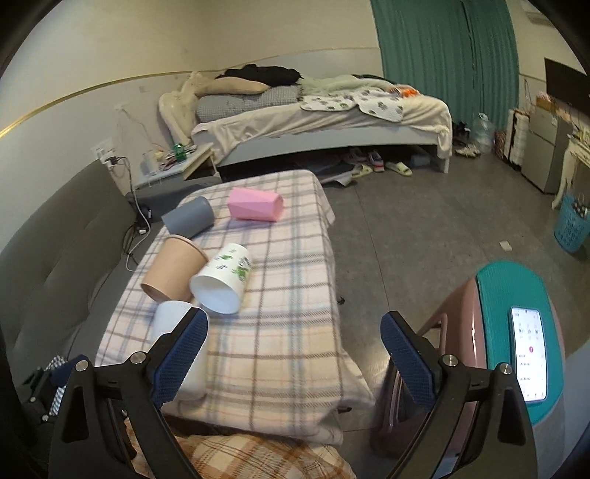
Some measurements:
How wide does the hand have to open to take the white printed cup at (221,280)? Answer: 61 mm
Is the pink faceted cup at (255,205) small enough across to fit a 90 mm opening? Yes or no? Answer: Yes
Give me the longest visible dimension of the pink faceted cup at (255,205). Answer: 109 mm
